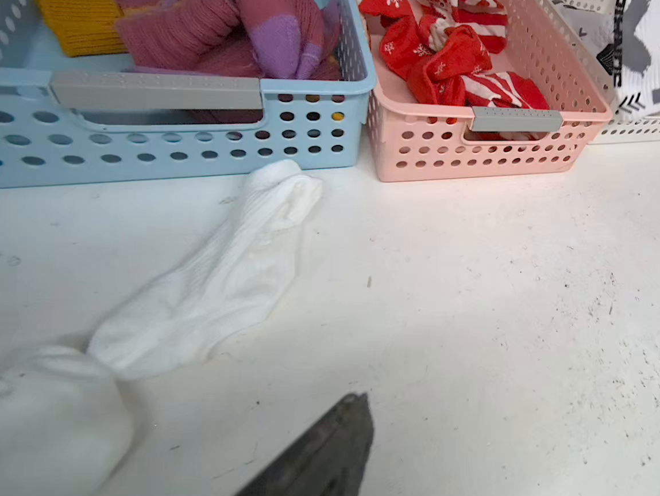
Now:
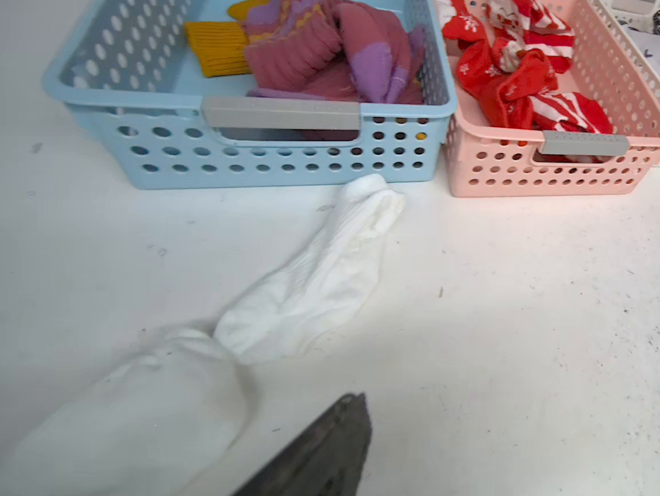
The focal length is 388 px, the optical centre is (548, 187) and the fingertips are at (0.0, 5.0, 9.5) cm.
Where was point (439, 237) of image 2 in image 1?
[364, 225]
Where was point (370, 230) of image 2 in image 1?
[283, 220]
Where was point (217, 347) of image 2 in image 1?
[92, 363]
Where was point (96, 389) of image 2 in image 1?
out of view
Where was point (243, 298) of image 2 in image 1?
[125, 305]
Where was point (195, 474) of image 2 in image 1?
out of view
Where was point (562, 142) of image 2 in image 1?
[493, 118]
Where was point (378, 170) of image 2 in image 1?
[291, 156]
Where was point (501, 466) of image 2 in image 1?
[441, 452]
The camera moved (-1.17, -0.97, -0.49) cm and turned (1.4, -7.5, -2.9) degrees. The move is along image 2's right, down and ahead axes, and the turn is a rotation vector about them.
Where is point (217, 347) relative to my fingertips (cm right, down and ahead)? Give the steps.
Match in image 1: (92, 363)
Lens distortion: small
Without the rotation = (92, 363) rotated by (-1.4, 7.5, 2.9) degrees = (187, 332)
Disparity in x = 187 - 217 = -30 px
Pixels from centre = 187 - 548 = -361 px
Depth = (focal length * move right - pixels from centre * move ahead) / disparity = (388 * (-1.17) - (-361) * (-0.49)) / (-30) = (-453.96 - 176.89) / (-30) = -630.85 / (-30) = 21.0 cm
Right of the camera ≈ -17.9 cm
Down from the camera ≈ 8.1 cm
Offset = (right, down, depth) - fingertips = (-17.9, 8.1, 21.0) - (0.0, 5.0, 9.5) = (-17.9, 3.1, 11.5) cm
Is that point where the fingertips would close? no
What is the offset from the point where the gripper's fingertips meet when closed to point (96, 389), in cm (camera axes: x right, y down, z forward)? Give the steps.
Match in image 1: out of view, so can't triangulate
Depth by eye ≈ 17.7 cm
Right of the camera ≈ -20.7 cm
Down from the camera ≈ 8.7 cm
Offset = (right, down, depth) - fingertips = (-20.7, 8.7, 17.7) - (0.0, 5.0, 9.5) = (-20.7, 3.7, 8.2) cm
Is that point where the fingertips would close? no
